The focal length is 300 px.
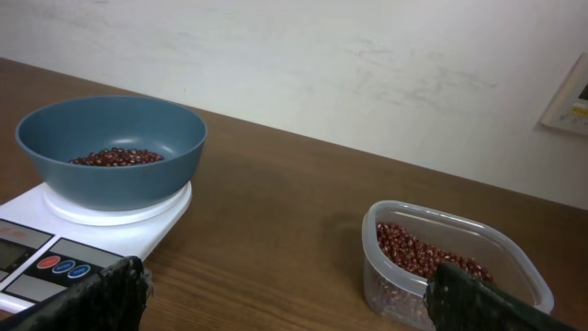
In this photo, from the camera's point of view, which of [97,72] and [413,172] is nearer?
[413,172]

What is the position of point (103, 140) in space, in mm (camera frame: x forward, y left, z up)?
(364, 231, 30)

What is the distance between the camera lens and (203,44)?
59.5cm

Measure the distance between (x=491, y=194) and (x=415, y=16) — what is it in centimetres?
36.1

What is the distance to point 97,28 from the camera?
0.624 m

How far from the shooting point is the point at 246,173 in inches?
18.47

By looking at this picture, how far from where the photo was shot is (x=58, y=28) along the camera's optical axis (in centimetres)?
64.3

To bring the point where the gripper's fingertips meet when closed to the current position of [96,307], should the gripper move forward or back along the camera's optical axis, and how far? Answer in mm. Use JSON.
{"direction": "back", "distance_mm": 23}

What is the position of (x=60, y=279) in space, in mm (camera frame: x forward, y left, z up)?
(242, 190, -94)

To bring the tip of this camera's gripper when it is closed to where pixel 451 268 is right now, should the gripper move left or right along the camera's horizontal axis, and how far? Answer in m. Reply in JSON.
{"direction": "right", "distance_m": 0.046}

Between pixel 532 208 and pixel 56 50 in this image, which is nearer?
pixel 532 208

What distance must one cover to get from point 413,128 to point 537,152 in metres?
0.232

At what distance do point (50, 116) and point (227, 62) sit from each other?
353 millimetres

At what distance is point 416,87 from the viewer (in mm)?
551

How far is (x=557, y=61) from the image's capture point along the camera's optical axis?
488 millimetres

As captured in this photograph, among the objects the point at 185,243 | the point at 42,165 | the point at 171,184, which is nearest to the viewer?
the point at 42,165

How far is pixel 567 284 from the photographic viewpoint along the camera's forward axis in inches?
15.06

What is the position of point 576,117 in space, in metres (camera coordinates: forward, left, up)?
(0.511, -0.493, 0.082)

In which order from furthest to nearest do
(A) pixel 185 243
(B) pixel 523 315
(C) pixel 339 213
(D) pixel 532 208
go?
(D) pixel 532 208, (C) pixel 339 213, (A) pixel 185 243, (B) pixel 523 315

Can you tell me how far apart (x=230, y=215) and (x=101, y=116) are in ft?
0.645

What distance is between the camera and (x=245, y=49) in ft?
1.912

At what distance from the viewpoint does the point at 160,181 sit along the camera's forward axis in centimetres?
27.8

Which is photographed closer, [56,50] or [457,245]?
[457,245]

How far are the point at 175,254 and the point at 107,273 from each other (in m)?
0.250

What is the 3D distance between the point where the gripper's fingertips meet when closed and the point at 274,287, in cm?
22.0

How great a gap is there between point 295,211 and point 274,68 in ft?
1.027

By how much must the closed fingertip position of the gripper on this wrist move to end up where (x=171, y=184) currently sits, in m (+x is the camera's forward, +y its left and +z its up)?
(0.199, 0.118, 0.016)
